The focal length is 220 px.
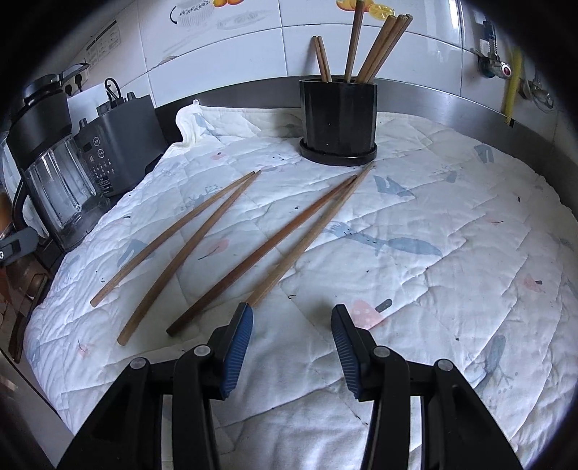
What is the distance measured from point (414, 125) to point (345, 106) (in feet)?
0.577

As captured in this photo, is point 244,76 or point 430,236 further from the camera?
point 244,76

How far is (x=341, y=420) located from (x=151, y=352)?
0.126 metres

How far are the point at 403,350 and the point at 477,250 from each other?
0.127 meters

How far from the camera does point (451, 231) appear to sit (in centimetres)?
16.7

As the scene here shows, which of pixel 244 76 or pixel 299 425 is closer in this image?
pixel 299 425

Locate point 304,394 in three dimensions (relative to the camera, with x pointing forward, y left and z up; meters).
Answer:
(0.097, -0.007, -0.076)

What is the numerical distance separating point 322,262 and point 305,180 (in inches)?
4.77

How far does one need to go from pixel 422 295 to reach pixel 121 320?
0.746 ft

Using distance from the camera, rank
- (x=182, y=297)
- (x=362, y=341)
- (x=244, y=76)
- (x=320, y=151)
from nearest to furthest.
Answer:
(x=362, y=341) < (x=182, y=297) < (x=320, y=151) < (x=244, y=76)

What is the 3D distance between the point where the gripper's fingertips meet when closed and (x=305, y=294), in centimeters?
1.6

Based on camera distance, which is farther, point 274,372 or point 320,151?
point 320,151

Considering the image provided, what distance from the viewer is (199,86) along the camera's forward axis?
13.57 inches

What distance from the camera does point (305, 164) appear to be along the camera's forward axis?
0.271 meters

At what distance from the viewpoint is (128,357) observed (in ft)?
0.370

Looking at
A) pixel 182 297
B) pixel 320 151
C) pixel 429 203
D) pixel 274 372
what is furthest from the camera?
pixel 320 151

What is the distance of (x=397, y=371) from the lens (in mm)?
61

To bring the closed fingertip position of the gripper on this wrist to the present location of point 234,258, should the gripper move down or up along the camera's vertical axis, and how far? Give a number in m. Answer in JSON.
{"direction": "up", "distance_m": 0.029}

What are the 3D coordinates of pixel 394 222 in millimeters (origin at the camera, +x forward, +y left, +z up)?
(181, -93, 23)

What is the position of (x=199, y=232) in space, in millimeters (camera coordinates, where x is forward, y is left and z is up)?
(193, 85, 15)

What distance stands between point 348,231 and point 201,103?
1.308ft

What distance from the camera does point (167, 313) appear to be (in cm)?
13.8

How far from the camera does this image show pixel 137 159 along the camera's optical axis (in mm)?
304

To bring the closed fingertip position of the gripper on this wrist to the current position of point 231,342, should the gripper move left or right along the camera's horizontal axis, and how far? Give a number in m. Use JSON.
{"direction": "left", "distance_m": 0.026}

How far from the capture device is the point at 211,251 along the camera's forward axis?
177 mm

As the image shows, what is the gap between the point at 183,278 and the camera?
0.521 ft

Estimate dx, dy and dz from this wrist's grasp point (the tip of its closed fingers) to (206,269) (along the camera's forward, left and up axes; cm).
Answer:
(3.4, 6.7, 2.1)
